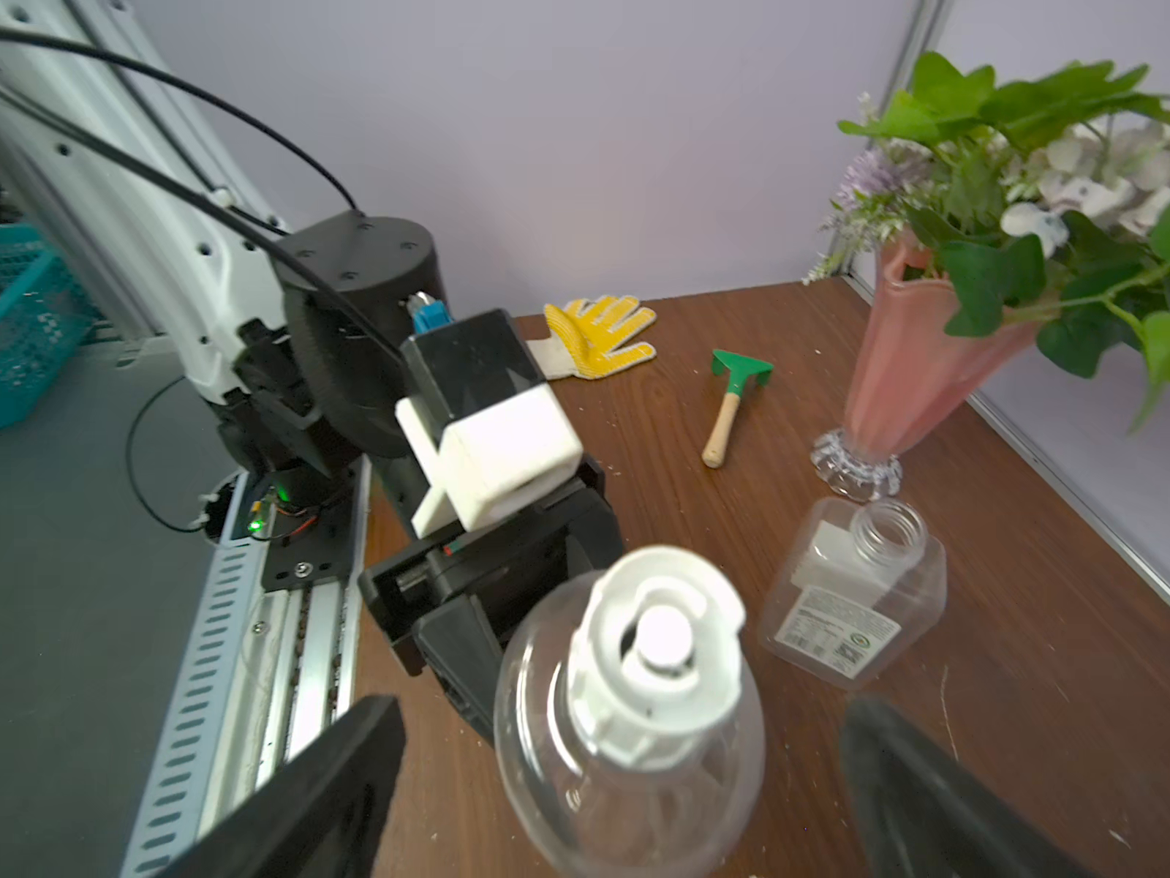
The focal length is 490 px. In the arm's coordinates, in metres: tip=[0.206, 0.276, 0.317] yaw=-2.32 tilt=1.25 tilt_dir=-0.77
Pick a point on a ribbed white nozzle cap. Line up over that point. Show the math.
Ribbed white nozzle cap: pixel (657, 653)
Where the gripper would land: (602, 723)
Offset right in the picture ≈ 0.007 m
Offset up in the picture ≈ 0.003 m
Picture right, in the arm's axes = (cos(yaw), sin(yaw)) = (cos(-2.32), sin(-2.32)) = (-0.681, -0.732)
Picture up, in the arm's axes = (-sin(yaw), cos(yaw)) = (0.732, -0.681)
Move = offset right · picture right + offset up · picture up = 0.007 · (-0.681, -0.732) + 0.003 · (0.732, -0.681) = (-0.003, -0.007) m
Goal = tip + move = (0.206, 0.276) + (-0.003, -0.007) = (0.203, 0.269) m
Length of the move = √((-0.003)² + (-0.007)²) = 0.008 m
Lined up already (within 0.02 m)? 0.008 < 0.02, so yes
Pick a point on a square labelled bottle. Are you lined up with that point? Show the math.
Square labelled bottle: pixel (854, 601)
Where the gripper would land: (602, 723)
Offset right in the picture ≈ 0.172 m
Offset up in the picture ≈ 0.126 m
Picture right, in the arm's axes = (cos(yaw), sin(yaw)) = (cos(-2.32), sin(-2.32)) = (-0.681, -0.732)
Picture up, in the arm's axes = (-sin(yaw), cos(yaw)) = (0.732, -0.681)
Move = offset right · picture right + offset up · picture up = 0.172 · (-0.681, -0.732) + 0.126 · (0.732, -0.681) = (-0.025, -0.212) m
Goal = tip + move = (0.206, 0.276) + (-0.025, -0.212) = (0.181, 0.064) m
Length of the move = √((-0.025)² + (-0.212)²) = 0.213 m
Lined up (within 0.02 m)? 0.213 ≥ 0.02, so no
